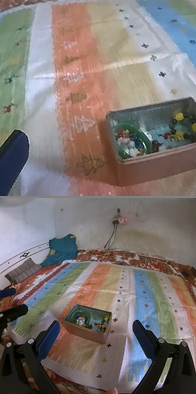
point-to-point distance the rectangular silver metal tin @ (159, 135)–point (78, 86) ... 197 millimeters
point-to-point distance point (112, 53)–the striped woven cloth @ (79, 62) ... 85 millimeters
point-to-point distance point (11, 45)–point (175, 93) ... 455 millimeters
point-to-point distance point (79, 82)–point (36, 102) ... 103 millimeters
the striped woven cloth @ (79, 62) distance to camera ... 533 millimeters
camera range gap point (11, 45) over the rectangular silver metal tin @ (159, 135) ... 235 millimeters
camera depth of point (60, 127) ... 393 millimeters
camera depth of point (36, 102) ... 440 millimeters
